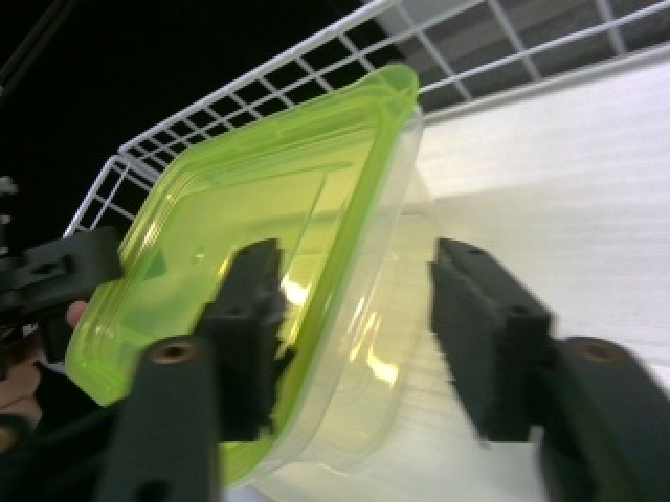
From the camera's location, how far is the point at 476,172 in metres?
0.16

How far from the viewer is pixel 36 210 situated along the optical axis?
966 millimetres

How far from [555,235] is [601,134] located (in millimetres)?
34

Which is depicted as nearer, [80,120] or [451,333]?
[451,333]

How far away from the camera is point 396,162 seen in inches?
3.78

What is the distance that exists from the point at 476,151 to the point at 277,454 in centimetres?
12.3

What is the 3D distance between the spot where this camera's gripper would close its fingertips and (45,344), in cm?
19.4

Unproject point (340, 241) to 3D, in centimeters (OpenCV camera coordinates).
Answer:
(0.1, -0.2, 9.4)

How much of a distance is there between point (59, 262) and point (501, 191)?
182mm

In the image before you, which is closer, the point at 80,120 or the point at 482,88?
the point at 482,88

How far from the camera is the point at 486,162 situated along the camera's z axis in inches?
6.21

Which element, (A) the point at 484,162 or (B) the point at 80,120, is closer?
(A) the point at 484,162

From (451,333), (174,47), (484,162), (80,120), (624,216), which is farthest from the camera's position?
(174,47)

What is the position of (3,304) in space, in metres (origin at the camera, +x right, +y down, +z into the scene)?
(-0.146, 0.023, 0.194)

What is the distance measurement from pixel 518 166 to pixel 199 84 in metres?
1.21

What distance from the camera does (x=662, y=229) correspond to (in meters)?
0.11

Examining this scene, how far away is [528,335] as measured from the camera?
0.220 feet

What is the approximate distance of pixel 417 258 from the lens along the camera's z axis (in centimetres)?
15.8

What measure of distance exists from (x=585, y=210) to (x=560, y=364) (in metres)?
0.08

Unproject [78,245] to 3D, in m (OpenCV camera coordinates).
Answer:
(-0.113, -0.002, 0.196)

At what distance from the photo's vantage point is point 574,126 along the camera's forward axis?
0.14 m

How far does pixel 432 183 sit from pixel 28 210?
1.05 meters

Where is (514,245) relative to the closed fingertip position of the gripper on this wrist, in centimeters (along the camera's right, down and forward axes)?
(4.8, -0.8, 2.5)

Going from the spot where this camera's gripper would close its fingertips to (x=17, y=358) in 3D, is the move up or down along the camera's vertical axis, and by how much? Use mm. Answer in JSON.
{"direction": "down", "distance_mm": 47}

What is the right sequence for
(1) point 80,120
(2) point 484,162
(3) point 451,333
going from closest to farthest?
(3) point 451,333 → (2) point 484,162 → (1) point 80,120

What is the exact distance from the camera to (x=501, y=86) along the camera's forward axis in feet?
0.55

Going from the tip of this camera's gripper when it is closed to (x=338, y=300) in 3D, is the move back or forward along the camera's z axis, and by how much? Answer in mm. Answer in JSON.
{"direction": "back", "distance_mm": 21}
